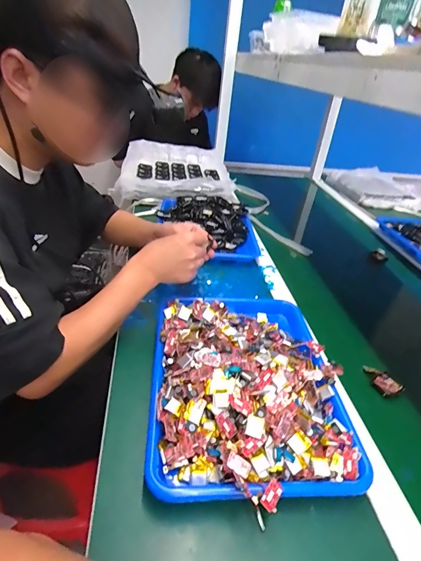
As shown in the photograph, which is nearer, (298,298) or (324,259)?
(298,298)

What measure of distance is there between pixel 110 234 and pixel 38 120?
14.94 inches

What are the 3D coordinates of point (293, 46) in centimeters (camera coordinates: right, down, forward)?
(17.8, -50.3, 72.5)

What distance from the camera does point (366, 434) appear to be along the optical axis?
1.434 ft

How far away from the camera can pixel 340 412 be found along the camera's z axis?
16.65 inches

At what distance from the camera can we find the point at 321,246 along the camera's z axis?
55.54 inches

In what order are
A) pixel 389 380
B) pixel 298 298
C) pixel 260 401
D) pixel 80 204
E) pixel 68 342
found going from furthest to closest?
pixel 298 298 → pixel 80 204 → pixel 389 380 → pixel 68 342 → pixel 260 401

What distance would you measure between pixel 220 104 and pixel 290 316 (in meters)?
0.92

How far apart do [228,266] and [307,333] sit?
0.834ft

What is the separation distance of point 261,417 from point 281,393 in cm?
4.0

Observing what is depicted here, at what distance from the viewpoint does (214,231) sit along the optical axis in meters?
0.79

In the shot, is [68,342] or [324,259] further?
[324,259]

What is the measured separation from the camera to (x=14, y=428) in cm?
57.9

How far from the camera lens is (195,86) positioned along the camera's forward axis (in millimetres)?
1323

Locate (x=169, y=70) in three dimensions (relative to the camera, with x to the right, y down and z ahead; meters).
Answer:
(-0.178, -0.908, 1.453)

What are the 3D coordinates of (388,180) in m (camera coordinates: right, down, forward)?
(0.710, -0.399, 1.343)

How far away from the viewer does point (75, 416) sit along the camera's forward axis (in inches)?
24.41

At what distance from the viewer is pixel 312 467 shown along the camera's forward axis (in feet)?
1.23

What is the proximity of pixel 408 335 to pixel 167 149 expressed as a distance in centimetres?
93.6

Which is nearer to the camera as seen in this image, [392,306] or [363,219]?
[392,306]

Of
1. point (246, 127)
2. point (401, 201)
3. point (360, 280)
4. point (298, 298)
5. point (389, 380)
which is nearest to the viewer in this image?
point (389, 380)

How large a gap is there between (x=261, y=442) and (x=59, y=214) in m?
0.58

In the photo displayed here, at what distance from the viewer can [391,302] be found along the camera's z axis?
86.2cm
